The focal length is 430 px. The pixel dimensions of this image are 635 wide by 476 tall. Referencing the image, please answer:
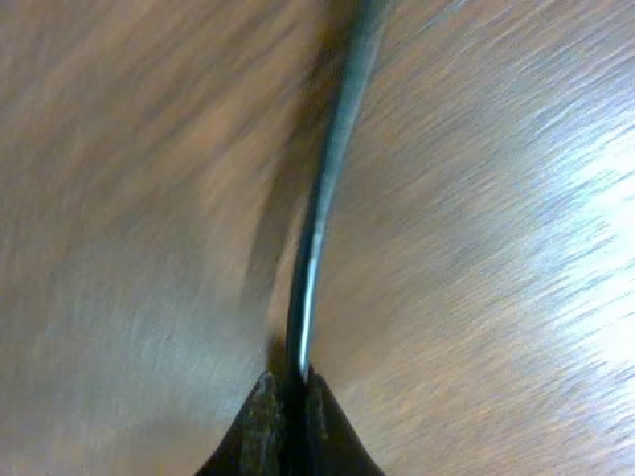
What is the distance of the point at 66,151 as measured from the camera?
81 millimetres

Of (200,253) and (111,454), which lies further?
(111,454)

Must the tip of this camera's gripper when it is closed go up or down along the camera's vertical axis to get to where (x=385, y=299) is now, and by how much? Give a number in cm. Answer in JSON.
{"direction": "up", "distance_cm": 2.2}

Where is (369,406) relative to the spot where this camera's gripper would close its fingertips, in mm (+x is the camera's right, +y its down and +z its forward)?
(17, 5, 7)

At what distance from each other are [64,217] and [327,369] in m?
0.065

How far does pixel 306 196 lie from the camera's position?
84mm

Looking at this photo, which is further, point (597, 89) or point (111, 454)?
point (111, 454)

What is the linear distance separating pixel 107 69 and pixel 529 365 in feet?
0.345

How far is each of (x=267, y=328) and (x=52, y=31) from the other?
7.0 cm

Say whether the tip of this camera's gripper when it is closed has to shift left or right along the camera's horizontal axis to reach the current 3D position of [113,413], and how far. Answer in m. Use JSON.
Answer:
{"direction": "left", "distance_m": 0.046}

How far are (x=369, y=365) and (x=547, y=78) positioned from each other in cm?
6.6

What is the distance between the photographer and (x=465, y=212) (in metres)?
0.084

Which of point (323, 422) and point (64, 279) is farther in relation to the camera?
point (64, 279)

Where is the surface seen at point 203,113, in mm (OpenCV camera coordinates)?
(-21, -23, 78)

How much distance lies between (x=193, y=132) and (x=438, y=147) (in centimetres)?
4.5

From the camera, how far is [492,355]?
9.6 centimetres

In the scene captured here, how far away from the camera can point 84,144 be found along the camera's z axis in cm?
8.0

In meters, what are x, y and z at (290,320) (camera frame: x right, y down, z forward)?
(-0.006, 0.017, 0.091)

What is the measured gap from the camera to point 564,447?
10.5 cm

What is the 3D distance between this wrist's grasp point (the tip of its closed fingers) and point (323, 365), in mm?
9

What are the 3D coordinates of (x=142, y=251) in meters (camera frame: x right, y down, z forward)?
(-0.037, 0.003, 0.088)

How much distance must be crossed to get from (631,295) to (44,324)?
5.00 inches

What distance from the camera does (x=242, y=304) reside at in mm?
92

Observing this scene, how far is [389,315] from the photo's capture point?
92mm

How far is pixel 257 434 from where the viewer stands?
0.065 meters
